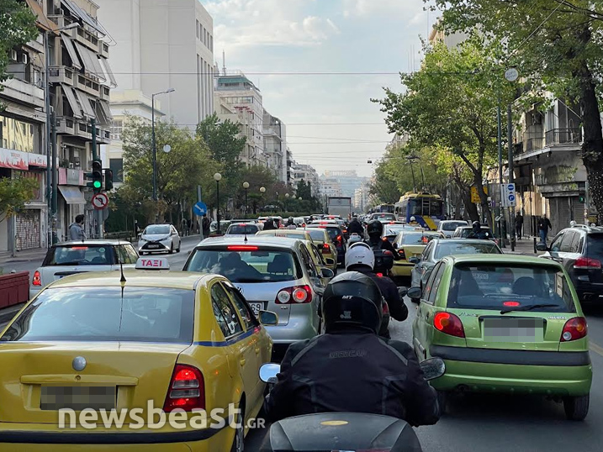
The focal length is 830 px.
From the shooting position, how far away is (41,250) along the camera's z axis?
47.6 m

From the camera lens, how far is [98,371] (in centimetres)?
469

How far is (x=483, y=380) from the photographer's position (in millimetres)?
7353

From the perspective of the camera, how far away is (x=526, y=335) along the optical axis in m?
7.40

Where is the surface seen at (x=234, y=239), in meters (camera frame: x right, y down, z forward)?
(-0.84, 0.16, 10.37)

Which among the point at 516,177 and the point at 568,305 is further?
the point at 516,177

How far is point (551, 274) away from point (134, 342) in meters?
4.41

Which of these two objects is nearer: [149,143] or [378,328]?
[378,328]

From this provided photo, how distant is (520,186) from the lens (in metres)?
60.1

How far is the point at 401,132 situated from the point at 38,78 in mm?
21957

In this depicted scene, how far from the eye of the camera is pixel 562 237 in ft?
56.7

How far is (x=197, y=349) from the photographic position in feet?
16.5

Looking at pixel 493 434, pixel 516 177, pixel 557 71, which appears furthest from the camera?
pixel 516 177

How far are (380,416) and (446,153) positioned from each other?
55.2m

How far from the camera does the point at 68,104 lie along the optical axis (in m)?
55.0

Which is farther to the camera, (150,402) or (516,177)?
(516,177)

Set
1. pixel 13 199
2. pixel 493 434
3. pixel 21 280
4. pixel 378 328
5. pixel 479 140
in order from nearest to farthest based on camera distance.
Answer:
pixel 378 328 → pixel 493 434 → pixel 21 280 → pixel 13 199 → pixel 479 140

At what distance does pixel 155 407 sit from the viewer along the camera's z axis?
471 centimetres

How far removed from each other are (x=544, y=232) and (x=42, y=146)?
2993 centimetres

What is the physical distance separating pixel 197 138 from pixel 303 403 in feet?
217

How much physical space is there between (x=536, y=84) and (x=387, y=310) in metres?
18.6

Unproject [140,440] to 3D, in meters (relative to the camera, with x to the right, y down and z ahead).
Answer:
(-0.90, 1.20, 4.64)

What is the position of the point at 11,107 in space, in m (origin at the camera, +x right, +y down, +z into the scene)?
(-15.78, -6.43, 45.13)
